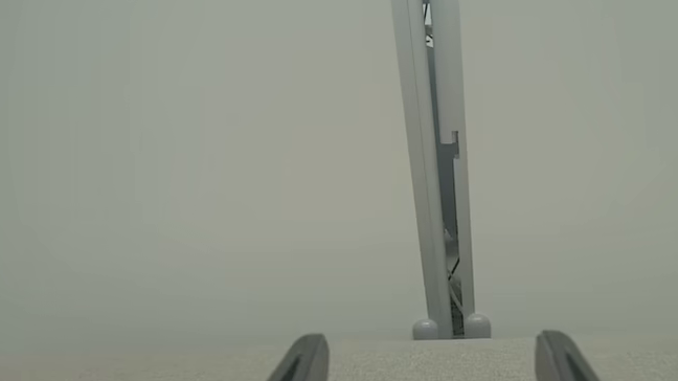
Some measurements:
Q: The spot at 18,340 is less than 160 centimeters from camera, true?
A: yes
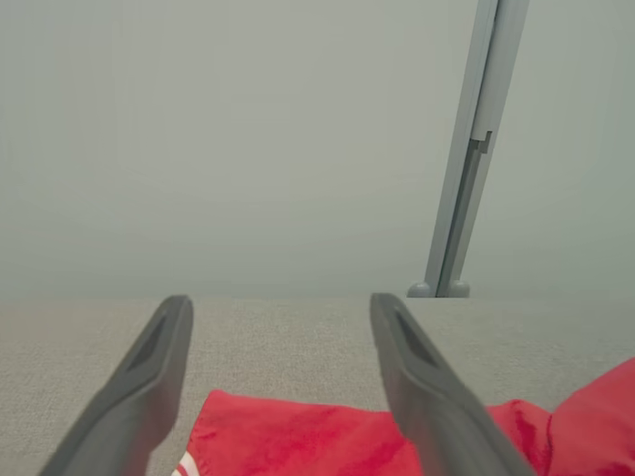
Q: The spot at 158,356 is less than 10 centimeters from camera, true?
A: yes
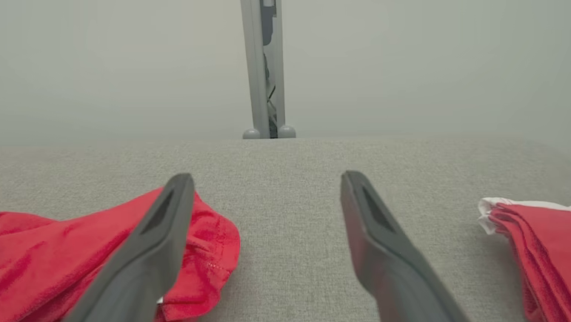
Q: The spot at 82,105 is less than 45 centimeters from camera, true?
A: no
